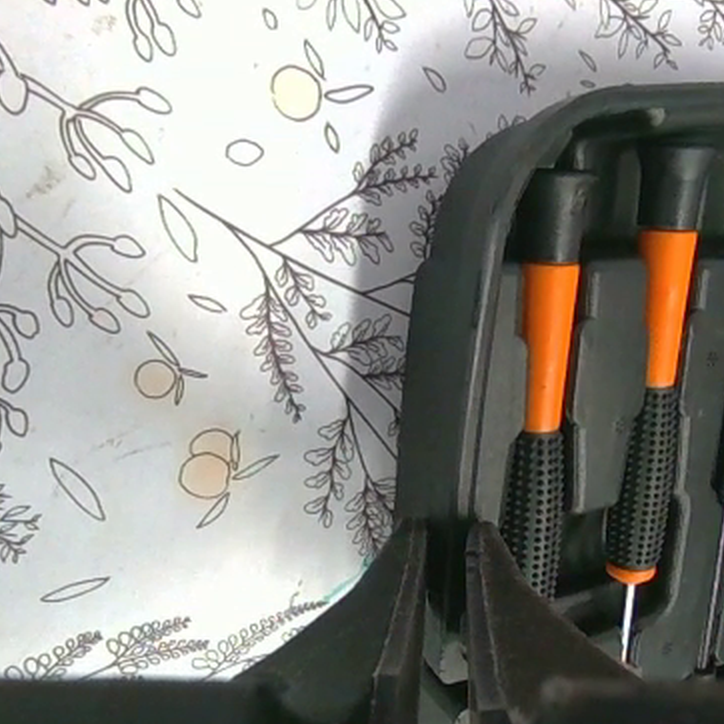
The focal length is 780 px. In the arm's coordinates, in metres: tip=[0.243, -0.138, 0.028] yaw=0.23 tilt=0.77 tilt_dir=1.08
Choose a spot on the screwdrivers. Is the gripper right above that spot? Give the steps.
Screwdrivers: at (661, 411)
Where the gripper would land: (391, 499)
Error right in the picture ~ 0.048 m
Error up in the picture ~ 0.020 m
Picture right, in the arm's axes = (cos(yaw), sin(yaw)) = (cos(0.23), sin(0.23)) = (0.974, 0.228)
Picture up, in the arm's axes = (-sin(yaw), cos(yaw)) = (-0.228, 0.974)
Move = error right * picture right + error up * picture up = 0.048 * (0.974, 0.228) + 0.020 * (-0.228, 0.974) = (0.042, 0.030) m
Target = tip + move = (0.243, -0.138) + (0.042, 0.030) = (0.285, -0.108) m
Distance to move = sqrt(0.042**2 + 0.030**2) = 0.052 m
Lined up (within 0.02 m)? 0.052 >= 0.02, so no
